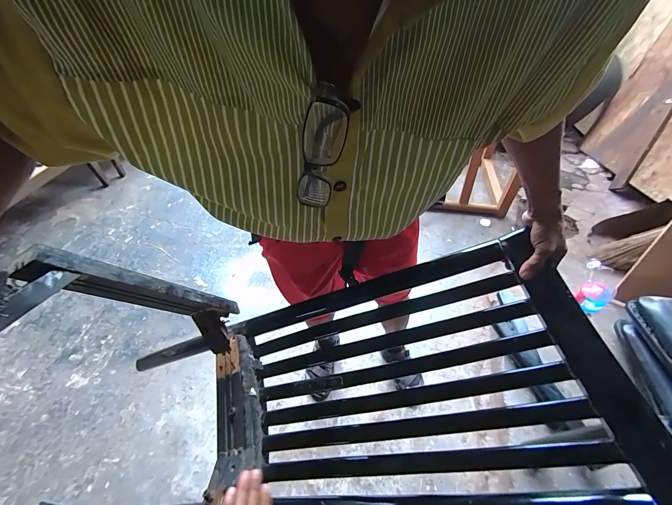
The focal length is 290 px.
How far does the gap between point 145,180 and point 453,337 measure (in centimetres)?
218.2

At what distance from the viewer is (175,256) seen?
1.48 meters

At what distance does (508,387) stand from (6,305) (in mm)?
653

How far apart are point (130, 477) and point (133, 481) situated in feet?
0.05

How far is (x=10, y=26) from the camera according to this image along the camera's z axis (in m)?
0.17

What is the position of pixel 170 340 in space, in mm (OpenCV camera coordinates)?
(-669, 355, 1165)

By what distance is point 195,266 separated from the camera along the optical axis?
143.4 cm

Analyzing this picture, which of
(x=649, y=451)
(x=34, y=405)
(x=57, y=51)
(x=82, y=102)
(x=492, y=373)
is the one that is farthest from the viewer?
(x=34, y=405)

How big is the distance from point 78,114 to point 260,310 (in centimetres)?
111.8

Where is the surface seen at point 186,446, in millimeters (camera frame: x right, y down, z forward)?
(-464, 605, 898)

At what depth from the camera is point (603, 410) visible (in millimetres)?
388

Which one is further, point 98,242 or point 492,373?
point 98,242

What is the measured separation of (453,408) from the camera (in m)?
0.48

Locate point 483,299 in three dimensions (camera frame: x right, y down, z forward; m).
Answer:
(0.268, 0.086, 0.524)

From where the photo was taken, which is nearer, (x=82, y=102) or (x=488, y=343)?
(x=82, y=102)

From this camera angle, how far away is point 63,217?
5.633 ft

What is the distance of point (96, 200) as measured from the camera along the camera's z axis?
6.070 ft

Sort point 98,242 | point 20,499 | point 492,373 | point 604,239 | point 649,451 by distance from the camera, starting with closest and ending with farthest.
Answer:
1. point 649,451
2. point 492,373
3. point 20,499
4. point 604,239
5. point 98,242

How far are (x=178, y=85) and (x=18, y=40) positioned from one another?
85mm

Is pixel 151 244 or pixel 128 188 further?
pixel 128 188

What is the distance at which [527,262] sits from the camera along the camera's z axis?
0.47 metres

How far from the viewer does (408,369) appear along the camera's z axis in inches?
20.96

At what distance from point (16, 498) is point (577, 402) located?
4.528 feet
